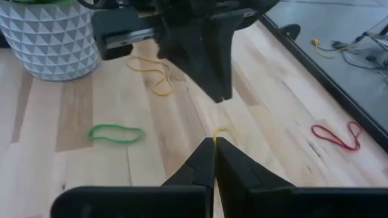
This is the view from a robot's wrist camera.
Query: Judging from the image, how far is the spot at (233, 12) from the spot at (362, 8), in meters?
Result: 4.676
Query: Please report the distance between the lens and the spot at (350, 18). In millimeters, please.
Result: 3320
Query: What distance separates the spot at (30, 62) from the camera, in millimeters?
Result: 310
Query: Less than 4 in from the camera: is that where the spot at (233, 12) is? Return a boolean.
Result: false
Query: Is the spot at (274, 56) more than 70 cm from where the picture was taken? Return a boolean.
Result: false
